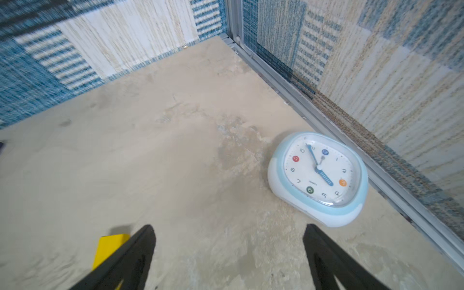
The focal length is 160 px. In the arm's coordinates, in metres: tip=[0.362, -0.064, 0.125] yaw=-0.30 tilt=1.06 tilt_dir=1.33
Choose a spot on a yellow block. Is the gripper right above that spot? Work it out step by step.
Yellow block: at (110, 243)
Spot straight below the gripper: (241, 249)
Offset right in the picture ≈ -0.161 m
Offset up in the picture ≈ 0.006 m
Picture right, in the arm's axes = (cos(yaw), sin(yaw)) = (cos(-0.30), sin(-0.30)) = (0.955, -0.296)
Picture up, in the arm's axes = (-sin(yaw), cos(yaw)) = (0.296, 0.955)
Move = offset right · picture right + offset up · picture up = -0.161 · (0.955, -0.296) + 0.006 · (0.296, 0.955) = (-0.152, 0.053) m
Goal = tip + move = (0.362, -0.064) + (-0.152, 0.053) = (0.210, -0.011) m
Length of the move = √((-0.152)² + 0.053²) = 0.161 m
Lined up (within 0.02 m)? 0.161 ≥ 0.02, so no
